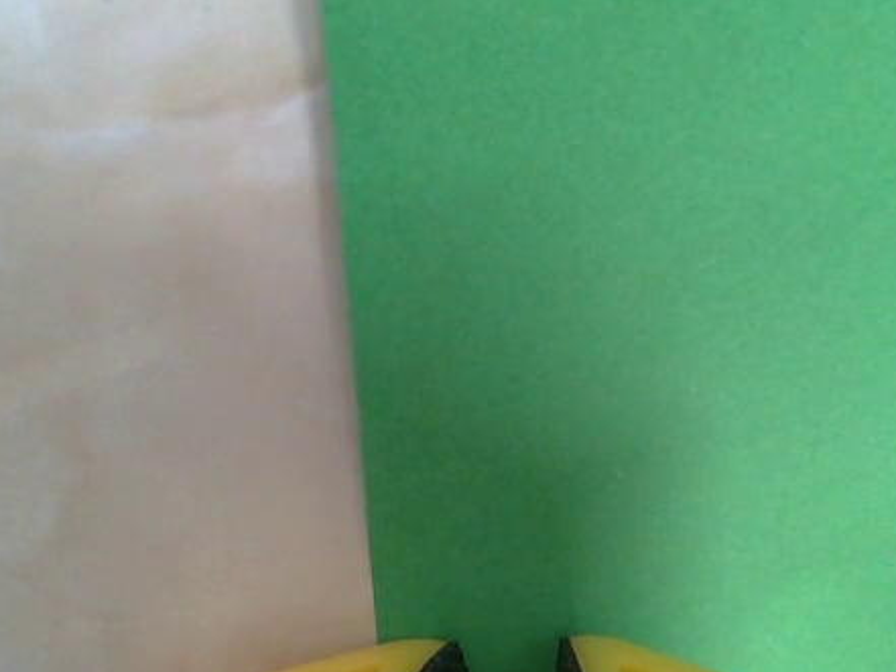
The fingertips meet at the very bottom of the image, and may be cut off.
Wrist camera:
Which way and how far, horizontally and vertically, to line the fingers up with the paper at (x=108, y=504)? In inches, please.
left 1.4 inches / up 1.2 inches
Is the gripper currently to the right of the green sheet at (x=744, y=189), so that it must move left? Answer yes or no.
no
How far is the green sheet in front of your fingers, counting only the gripper's forward direction? In inches, please.
0.4 inches
How far is the paper at (x=108, y=504) from me, looking through this camera? In inches, please.
2.9 inches
